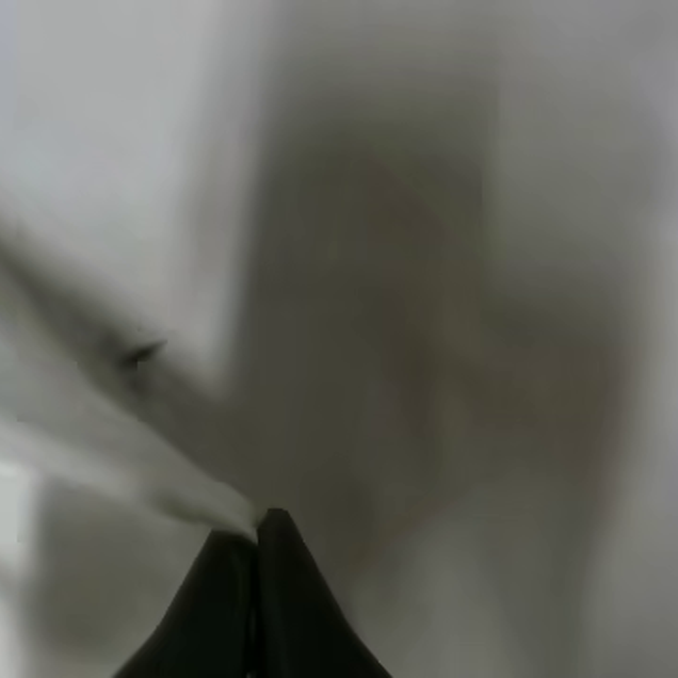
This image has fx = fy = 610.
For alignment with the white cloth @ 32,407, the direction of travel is left.
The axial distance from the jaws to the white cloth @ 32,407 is 2 cm.
